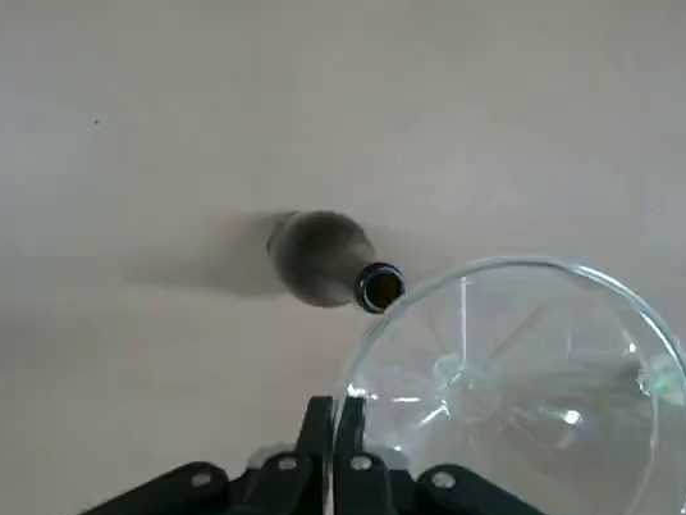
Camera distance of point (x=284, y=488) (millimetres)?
101 millimetres.

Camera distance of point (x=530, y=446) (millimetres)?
179 millimetres.

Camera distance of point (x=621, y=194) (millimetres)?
645 millimetres.

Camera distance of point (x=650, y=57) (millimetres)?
637 millimetres.

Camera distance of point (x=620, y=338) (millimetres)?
161 millimetres.

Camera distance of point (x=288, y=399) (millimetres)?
571 millimetres.

